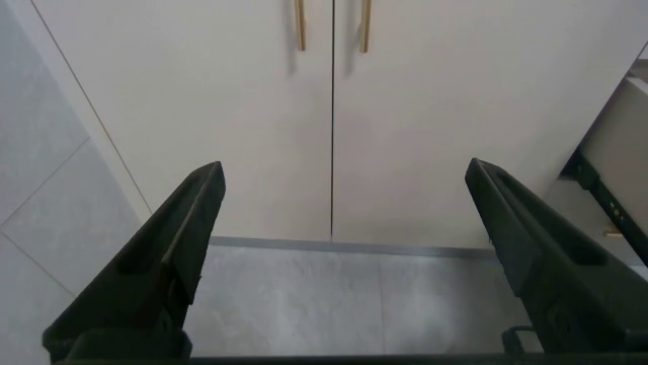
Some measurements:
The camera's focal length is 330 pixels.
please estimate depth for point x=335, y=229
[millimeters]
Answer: 750
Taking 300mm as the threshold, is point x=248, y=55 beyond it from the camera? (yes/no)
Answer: Yes.
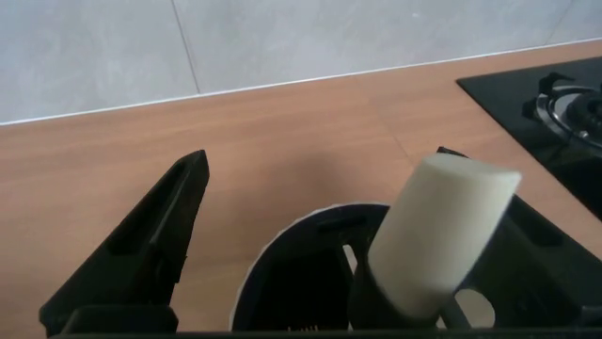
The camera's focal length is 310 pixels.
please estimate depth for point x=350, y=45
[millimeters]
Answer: 600
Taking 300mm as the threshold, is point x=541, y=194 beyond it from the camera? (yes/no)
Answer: Yes.
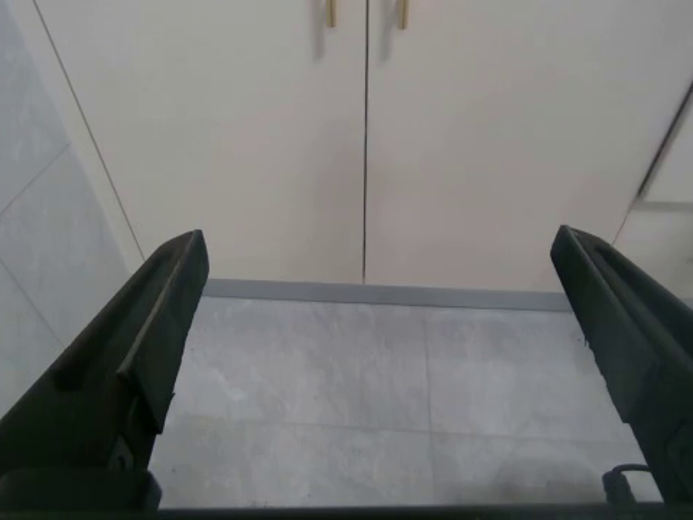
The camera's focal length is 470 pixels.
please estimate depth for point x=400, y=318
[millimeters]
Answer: 949
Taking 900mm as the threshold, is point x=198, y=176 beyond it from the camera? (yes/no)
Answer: No.
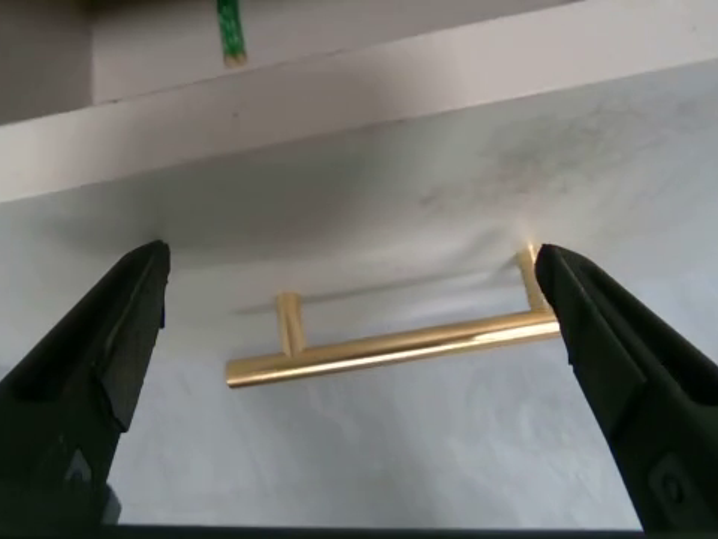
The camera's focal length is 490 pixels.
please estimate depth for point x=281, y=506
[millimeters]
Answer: 576
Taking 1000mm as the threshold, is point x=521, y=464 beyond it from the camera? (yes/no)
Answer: No.
